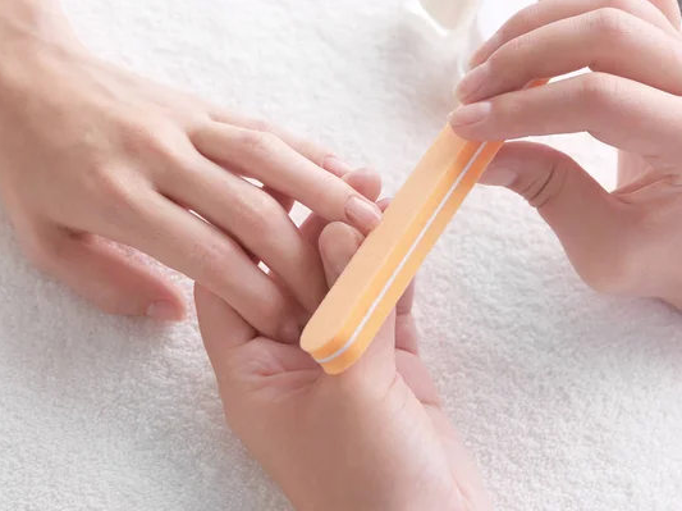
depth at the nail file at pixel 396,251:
317 mm
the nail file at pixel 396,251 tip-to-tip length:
88 mm
